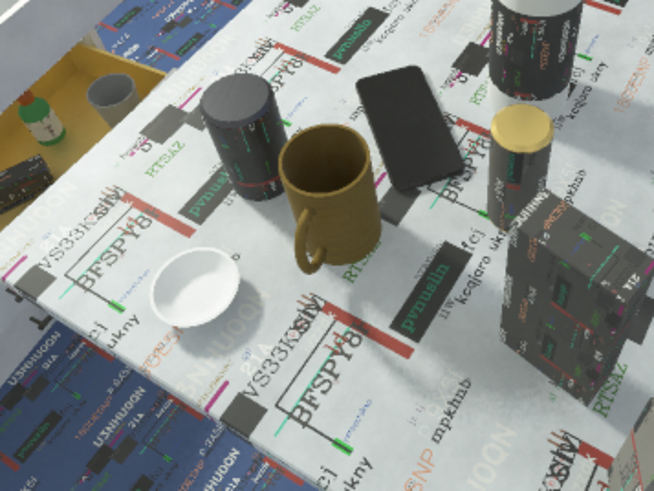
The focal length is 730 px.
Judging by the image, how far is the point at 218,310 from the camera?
677mm

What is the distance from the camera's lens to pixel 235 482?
1479 millimetres

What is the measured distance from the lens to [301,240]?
0.61 m

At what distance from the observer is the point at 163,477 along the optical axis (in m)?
1.51

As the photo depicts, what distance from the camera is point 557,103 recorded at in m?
0.72

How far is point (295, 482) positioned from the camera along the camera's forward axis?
1.46m

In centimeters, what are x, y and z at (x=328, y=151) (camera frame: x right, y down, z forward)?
(0.2, -8.6, 66.3)

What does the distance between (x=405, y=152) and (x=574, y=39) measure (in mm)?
204

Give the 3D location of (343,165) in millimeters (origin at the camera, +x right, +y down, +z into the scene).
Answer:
(16, -75, 680)

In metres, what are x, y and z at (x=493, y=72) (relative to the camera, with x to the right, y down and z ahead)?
(0.169, -0.176, 0.712)

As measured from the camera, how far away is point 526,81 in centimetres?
68.5

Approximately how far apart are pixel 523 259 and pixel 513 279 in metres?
0.04

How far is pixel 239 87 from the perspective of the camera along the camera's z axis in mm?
661

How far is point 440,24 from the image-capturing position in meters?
0.84
